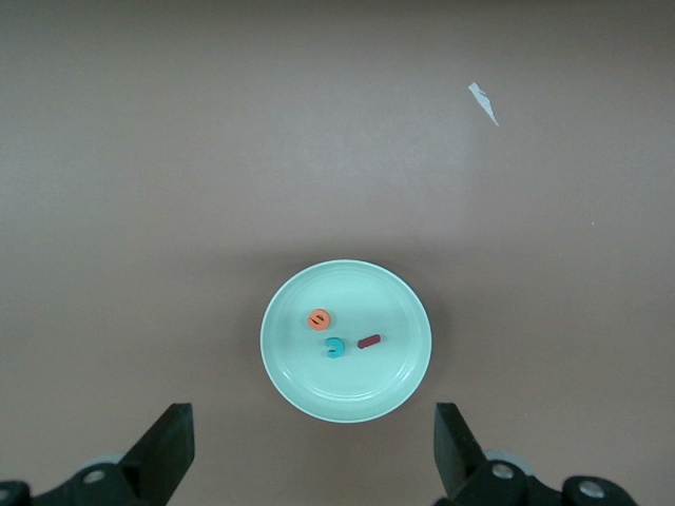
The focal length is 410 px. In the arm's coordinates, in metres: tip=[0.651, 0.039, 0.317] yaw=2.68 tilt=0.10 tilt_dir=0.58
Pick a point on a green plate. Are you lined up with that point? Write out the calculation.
Green plate: pixel (362, 385)
Where the gripper would land: (345, 265)
Error right in the image ≈ 0.017 m
Error up in the image ≈ -0.150 m
Image right, in the arm's axes = (cos(yaw), sin(yaw)) = (cos(2.68), sin(2.68)) = (-0.895, 0.445)
Image up, in the arm's axes = (-sin(yaw), cos(yaw)) = (-0.445, -0.895)
Move = error right × image right + error up × image up = 0.017 × (-0.895, 0.445) + (-0.150) × (-0.445, -0.895) = (0.052, 0.142) m
Goal = tip + move = (0.651, 0.039) + (0.052, 0.142) = (0.703, 0.181) m
Distance to move = √(0.052² + 0.142²) = 0.151 m
Lined up (within 0.02 m)? 0.151 ≥ 0.02, so no
